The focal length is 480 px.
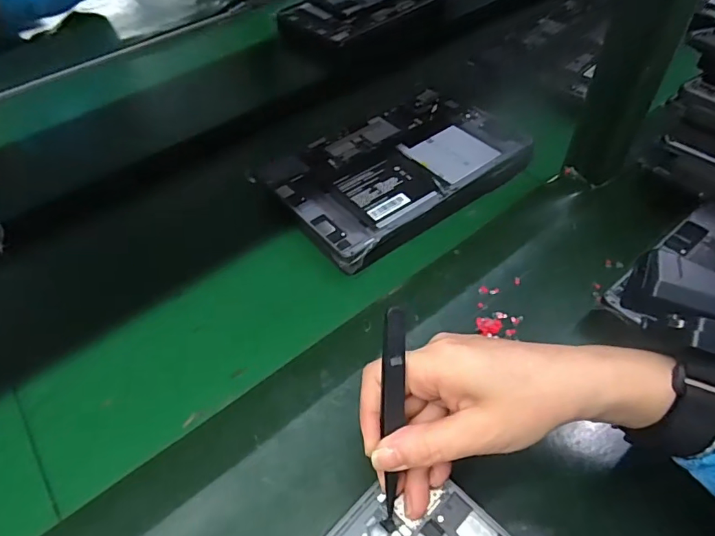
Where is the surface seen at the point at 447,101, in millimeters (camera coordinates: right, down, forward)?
(108, -199, 575)

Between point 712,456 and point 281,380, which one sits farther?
point 281,380

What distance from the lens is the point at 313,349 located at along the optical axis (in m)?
0.38

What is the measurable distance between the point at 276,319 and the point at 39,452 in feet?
0.65

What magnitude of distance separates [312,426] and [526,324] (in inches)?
7.46

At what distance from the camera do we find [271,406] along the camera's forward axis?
352 mm

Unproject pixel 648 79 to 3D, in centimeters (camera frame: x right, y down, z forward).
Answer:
(24.2, -15.6, 40.0)

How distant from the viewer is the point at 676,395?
0.733 ft

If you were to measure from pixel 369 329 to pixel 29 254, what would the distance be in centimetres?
38.2

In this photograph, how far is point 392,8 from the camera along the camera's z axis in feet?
2.41

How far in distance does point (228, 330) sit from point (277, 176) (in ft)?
0.54

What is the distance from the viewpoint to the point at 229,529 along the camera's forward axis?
0.982 feet

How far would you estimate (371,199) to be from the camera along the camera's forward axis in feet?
1.52

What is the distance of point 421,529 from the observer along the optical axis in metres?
0.25

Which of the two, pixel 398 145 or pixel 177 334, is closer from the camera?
pixel 177 334

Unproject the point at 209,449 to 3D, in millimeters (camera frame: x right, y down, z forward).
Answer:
(-102, 125, 332)

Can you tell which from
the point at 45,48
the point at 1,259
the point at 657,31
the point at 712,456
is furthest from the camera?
the point at 45,48

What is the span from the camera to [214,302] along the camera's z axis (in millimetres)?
436

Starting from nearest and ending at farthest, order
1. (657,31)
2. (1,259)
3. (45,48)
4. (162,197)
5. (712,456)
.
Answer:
(712,456) < (657,31) < (1,259) < (162,197) < (45,48)

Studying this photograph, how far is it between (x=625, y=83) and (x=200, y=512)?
454 mm

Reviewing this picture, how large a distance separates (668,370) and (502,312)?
0.568 ft

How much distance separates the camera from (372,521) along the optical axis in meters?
0.26

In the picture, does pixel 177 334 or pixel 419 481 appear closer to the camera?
pixel 419 481
